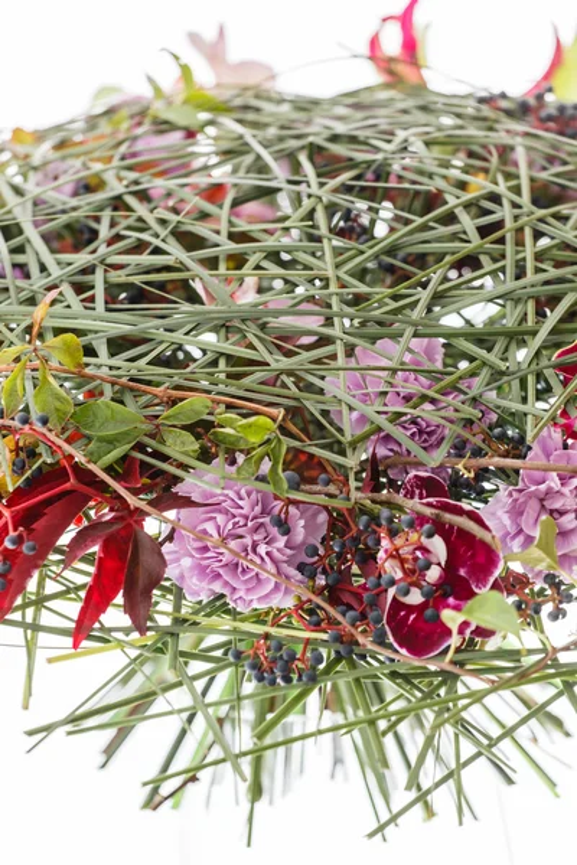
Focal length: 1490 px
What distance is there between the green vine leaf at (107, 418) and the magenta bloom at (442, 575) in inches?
approximately 5.9 in

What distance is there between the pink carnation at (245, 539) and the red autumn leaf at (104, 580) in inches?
approximately 2.4 in

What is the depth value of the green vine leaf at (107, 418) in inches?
approximately 23.5 in

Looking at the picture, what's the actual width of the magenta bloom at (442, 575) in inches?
approximately 2.7 in

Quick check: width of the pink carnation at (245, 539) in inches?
approximately 2.5 in

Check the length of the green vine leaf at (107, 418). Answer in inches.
approximately 1.2 in

